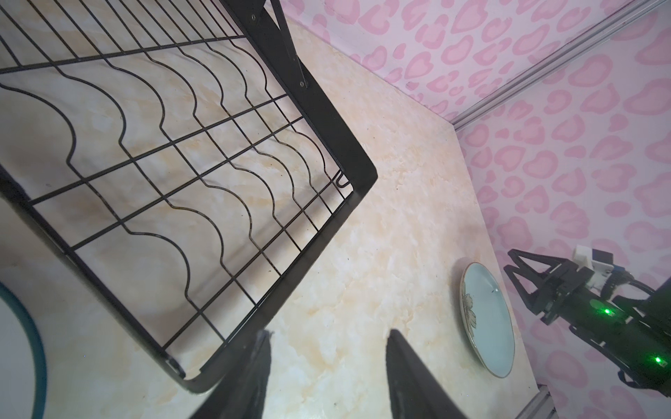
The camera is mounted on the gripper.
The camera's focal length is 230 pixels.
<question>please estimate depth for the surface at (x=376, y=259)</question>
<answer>Approx. 0.366m.</answer>
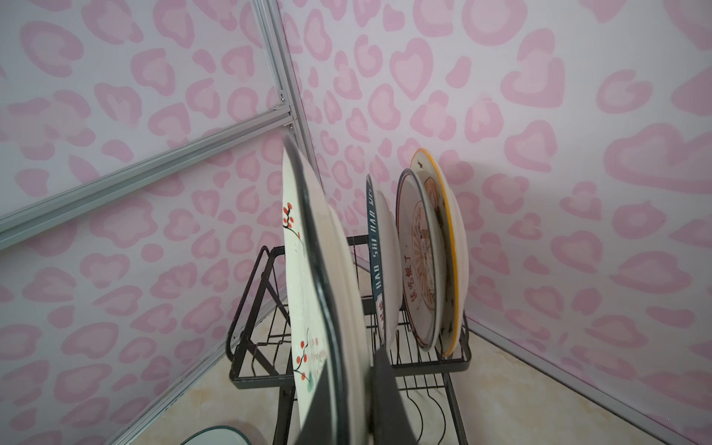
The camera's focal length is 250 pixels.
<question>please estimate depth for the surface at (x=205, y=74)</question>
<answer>Approx. 0.455m.</answer>
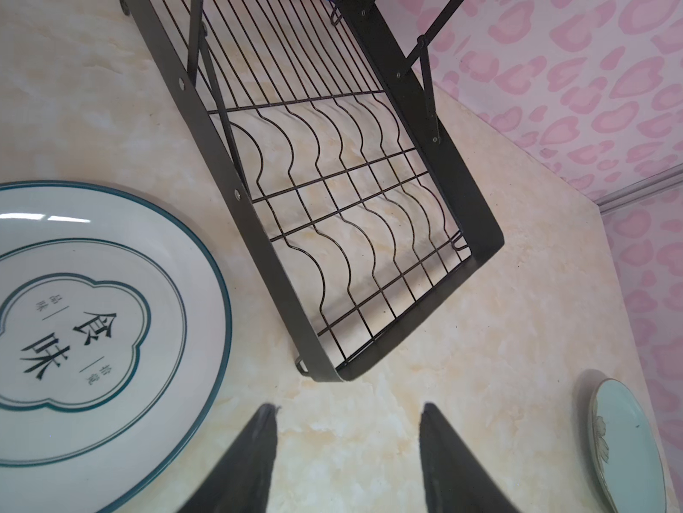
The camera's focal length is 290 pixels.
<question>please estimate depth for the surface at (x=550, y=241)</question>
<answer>Approx. 0.559m.</answer>
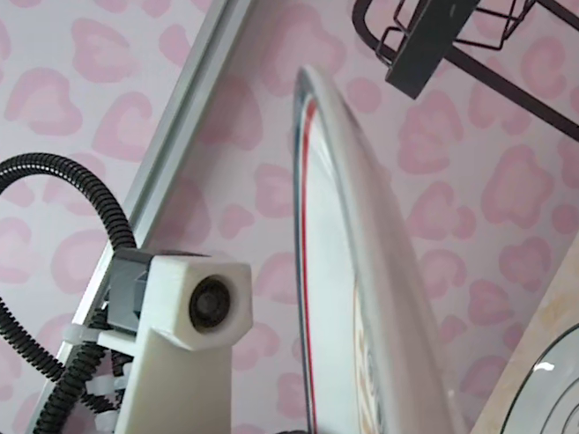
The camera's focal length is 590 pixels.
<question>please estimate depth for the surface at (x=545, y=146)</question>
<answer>Approx. 0.628m.</answer>
